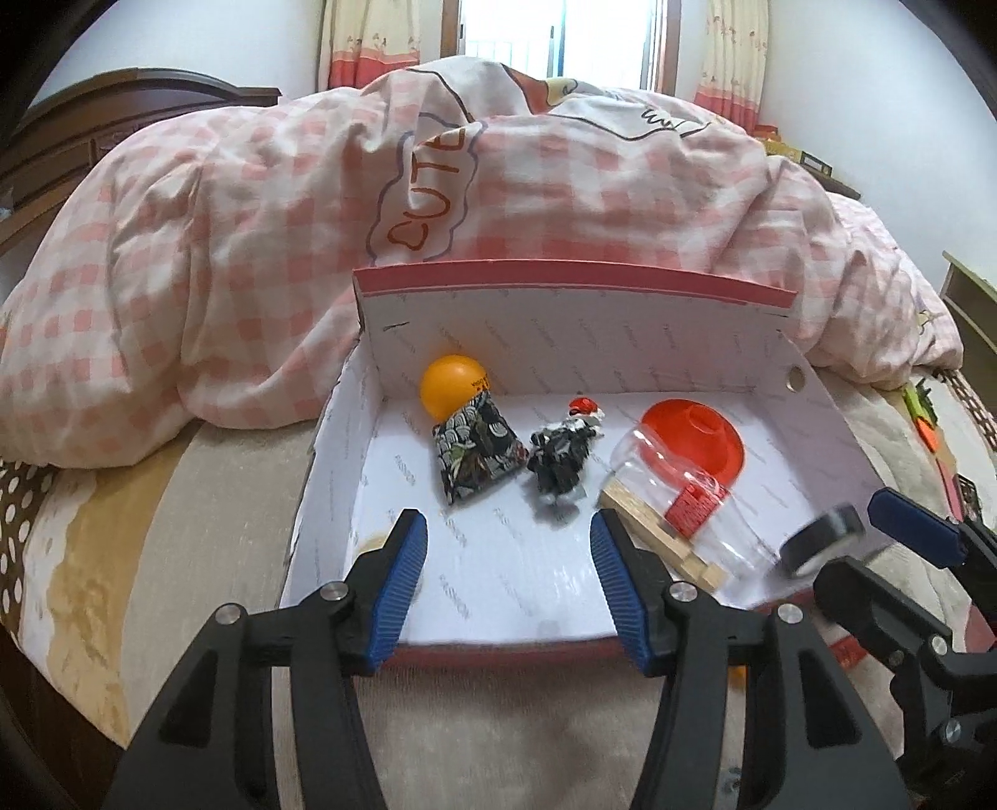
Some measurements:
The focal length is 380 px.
(1) After a quarter turn to the right, which edge would the tape be closer to, the top or bottom?
a: bottom
b: top
Solution: a
(2) If you set aside whichever of the tape and the orange ball is farther from the camera, is the orange ball what remains?
a: no
b: yes
Solution: a
(3) If you tore the picture into two strips with a vertical tear separating the tape from the orange ball, which strip would the tape be on, the right or left strip?
a: left
b: right
Solution: b
